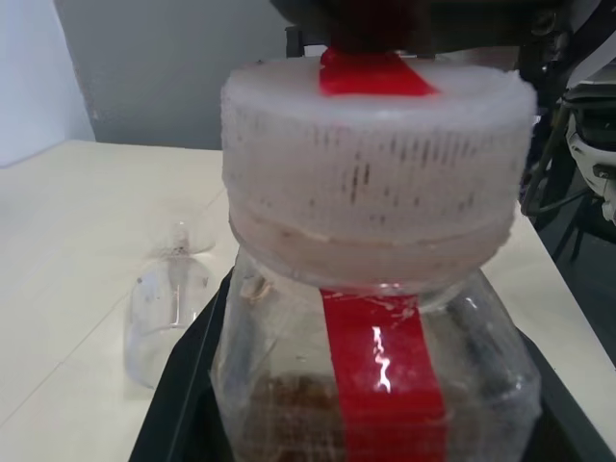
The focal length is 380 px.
the depth at the spot at pixel (x=73, y=339)?
Looks like 31.0 centimetres.
What's the z-distance of the spot at pixel (x=23, y=361) from the camera?
About 29.1 centimetres.
The spot at pixel (x=120, y=290) — depth?
Roughly 35.8 centimetres from the viewpoint.
Is the spot at pixel (x=557, y=273) less than 16 centimetres away from where the picture was taken?
No.
Checking: how far is the spot at pixel (x=185, y=370) from my camera right now?
Looks like 6.5 centimetres.
Please report the distance between the lens and the spot at pixel (x=340, y=180).
Looks like 6.2 centimetres.
How far away does the spot at pixel (x=84, y=382) sit from the point where this was shot?
That's 27.5 centimetres.
